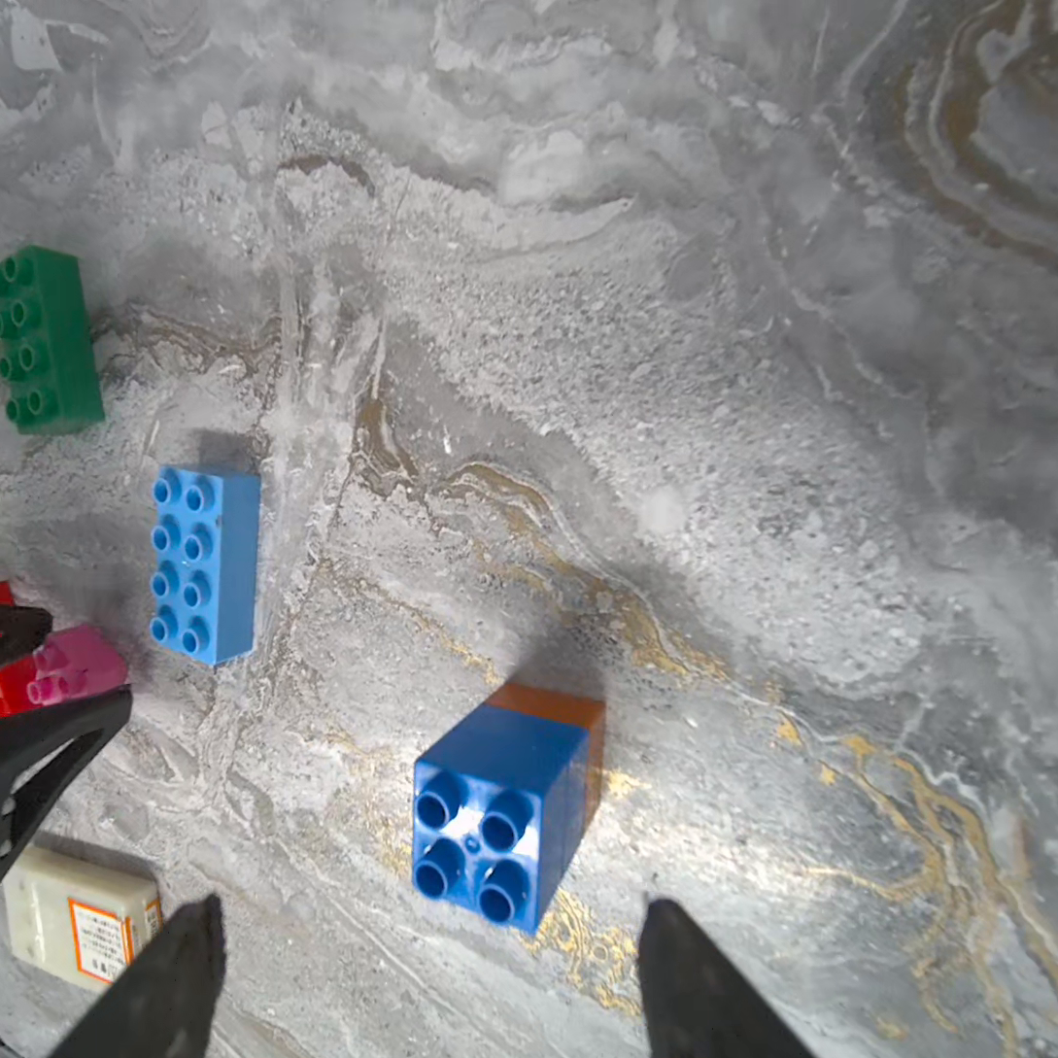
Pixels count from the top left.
How long would a straight line from the blue toy block @ [502, 779] to the blue building block @ [204, 536] be? Roughly is fine. Answer in a sentence.
Answer: It's about 137 mm.
Find the true width of the blue building block @ [204, 536]. Roughly is fine. Answer in a sentence.
Answer: That'd be about 36 mm.
Which is closer to where the photo was taken from, the blue building block @ [204, 536] or the blue toy block @ [502, 779]? Tell me briefly.
Answer: the blue toy block
